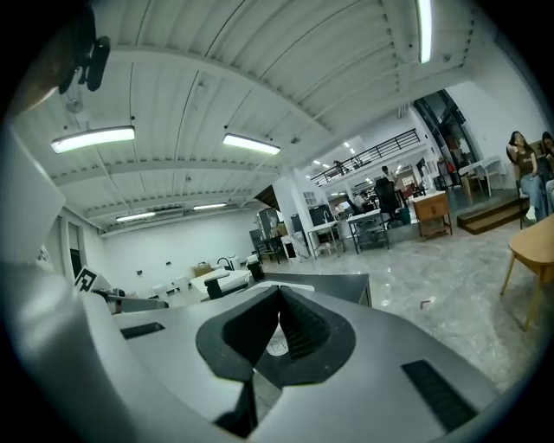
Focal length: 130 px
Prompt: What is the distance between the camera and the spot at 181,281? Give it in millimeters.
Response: Around 3867 millimeters

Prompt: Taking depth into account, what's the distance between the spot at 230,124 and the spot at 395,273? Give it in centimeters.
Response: Around 334.1 centimeters

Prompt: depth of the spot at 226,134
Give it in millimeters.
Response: Around 1672 millimeters

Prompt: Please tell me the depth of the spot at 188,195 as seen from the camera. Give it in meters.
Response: Around 3.593 meters

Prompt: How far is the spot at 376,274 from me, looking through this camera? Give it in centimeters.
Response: Around 156.5 centimeters

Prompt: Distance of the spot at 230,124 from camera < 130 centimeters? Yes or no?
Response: No

